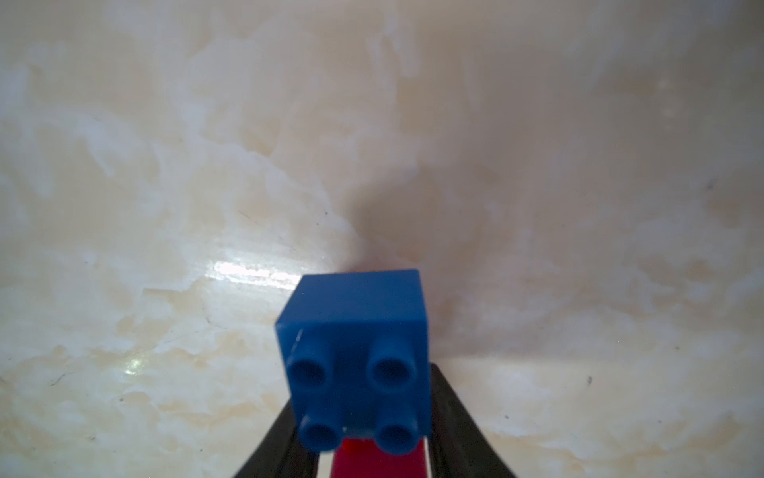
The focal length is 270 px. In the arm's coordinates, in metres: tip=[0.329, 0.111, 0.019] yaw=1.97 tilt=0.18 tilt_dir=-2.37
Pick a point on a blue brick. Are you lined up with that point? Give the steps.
Blue brick: pixel (351, 326)
Spot straight below the gripper: (376, 357)
Gap right in the image ~ -0.003 m
Gap up in the image ~ 0.041 m
Image right, in the arm's axes = (cos(yaw), sin(yaw)) = (cos(1.97), sin(1.97)) = (-0.389, 0.921)
Image up, in the arm's axes = (-sin(yaw), cos(yaw)) = (-0.921, -0.389)
Move = gap right * image right + gap up * image up = -0.003 * (-0.389, 0.921) + 0.041 * (-0.921, -0.389) = (-0.037, -0.019) m
Goal = tip + move = (0.329, 0.111) + (-0.037, -0.019) = (0.292, 0.092) m
Distance to move = sqrt((-0.037)**2 + (-0.019)**2) = 0.042 m
Lined up (within 0.02 m)? 0.042 >= 0.02, so no
